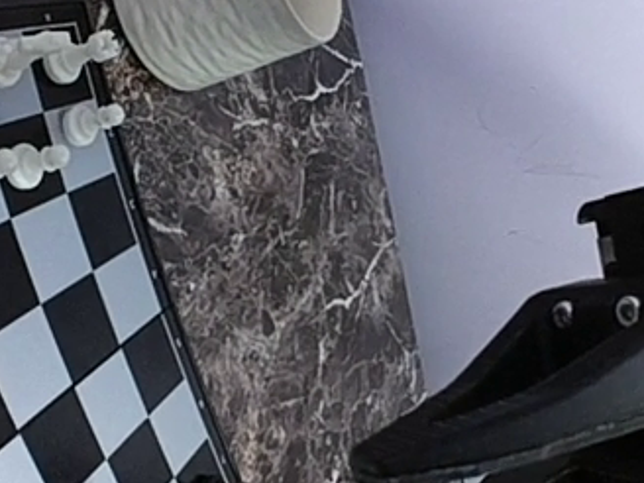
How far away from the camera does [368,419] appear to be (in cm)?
53.5

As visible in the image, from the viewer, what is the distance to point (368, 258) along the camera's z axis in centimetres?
58.9

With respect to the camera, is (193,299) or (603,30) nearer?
(193,299)

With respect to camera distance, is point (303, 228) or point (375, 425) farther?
point (375, 425)

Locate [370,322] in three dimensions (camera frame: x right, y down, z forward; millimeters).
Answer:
(40, 69, 566)

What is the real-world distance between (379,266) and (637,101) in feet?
1.026

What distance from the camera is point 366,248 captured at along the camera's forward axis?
0.585 m

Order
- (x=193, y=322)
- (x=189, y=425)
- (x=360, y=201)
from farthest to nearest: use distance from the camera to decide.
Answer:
(x=360, y=201) > (x=193, y=322) > (x=189, y=425)

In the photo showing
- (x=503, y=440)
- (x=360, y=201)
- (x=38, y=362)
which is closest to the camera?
(x=503, y=440)

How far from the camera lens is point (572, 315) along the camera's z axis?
0.491 feet

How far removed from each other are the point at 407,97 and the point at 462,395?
602 millimetres

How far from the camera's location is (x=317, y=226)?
49.5cm

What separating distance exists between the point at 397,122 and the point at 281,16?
43.8 centimetres

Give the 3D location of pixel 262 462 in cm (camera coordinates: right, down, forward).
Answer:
(-3.5, 12.7, 37.4)

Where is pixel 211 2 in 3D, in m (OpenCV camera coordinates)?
(-0.050, -0.106, 0.286)

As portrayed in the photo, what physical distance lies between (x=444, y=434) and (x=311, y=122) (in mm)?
424

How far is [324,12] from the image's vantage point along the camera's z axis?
341 mm

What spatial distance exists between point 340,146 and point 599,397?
0.468 metres

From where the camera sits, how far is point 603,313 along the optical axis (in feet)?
0.468

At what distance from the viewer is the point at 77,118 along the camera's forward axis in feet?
0.794

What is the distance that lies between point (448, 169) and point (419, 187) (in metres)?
0.038

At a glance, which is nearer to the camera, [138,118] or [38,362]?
[38,362]

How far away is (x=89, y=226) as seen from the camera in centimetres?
25.2
